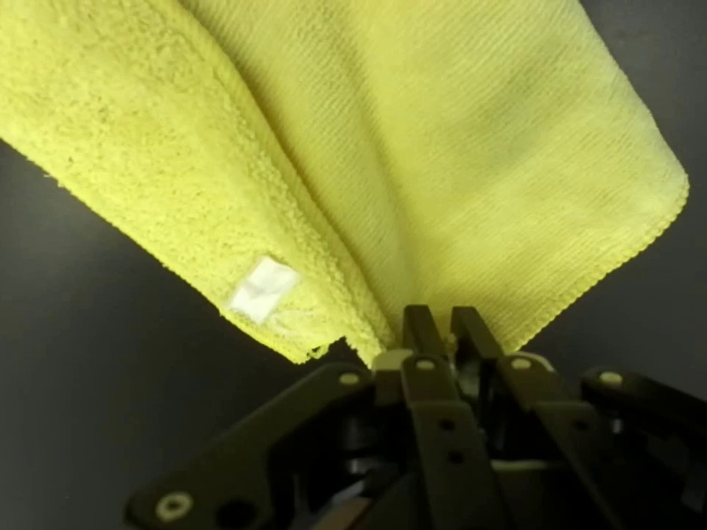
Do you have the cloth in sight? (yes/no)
Yes.
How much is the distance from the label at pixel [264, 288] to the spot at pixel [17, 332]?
Roughly 13.5 cm.
